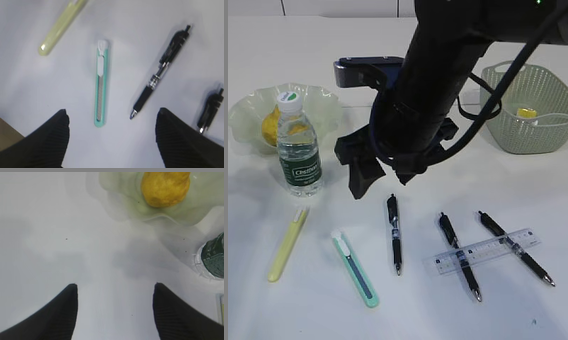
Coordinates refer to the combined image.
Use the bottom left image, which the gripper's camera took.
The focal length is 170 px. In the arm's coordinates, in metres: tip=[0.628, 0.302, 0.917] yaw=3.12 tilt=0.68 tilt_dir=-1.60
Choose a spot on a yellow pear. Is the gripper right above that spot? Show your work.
Yellow pear: at (164, 188)
Where the gripper would land: (113, 301)
Gap right in the picture ≈ 0.073 m
Gap up in the picture ≈ 0.159 m
Picture right, in the arm's axes = (cos(yaw), sin(yaw)) = (cos(3.12), sin(3.12)) = (-1.000, 0.022)
Picture up, in the arm's axes = (-sin(yaw), cos(yaw)) = (-0.022, -1.000)
Move = gap right × picture right + gap up × picture up = 0.073 × (-1.000, 0.022) + 0.159 × (-0.022, -1.000) = (-0.076, -0.157) m
Target = tip + move = (0.628, 0.302) + (-0.076, -0.157) = (0.552, 0.145) m
Distance to move = √((-0.076)² + (-0.157)²) = 0.174 m
Lined up (within 0.02 m)? 0.174 ≥ 0.02, so no
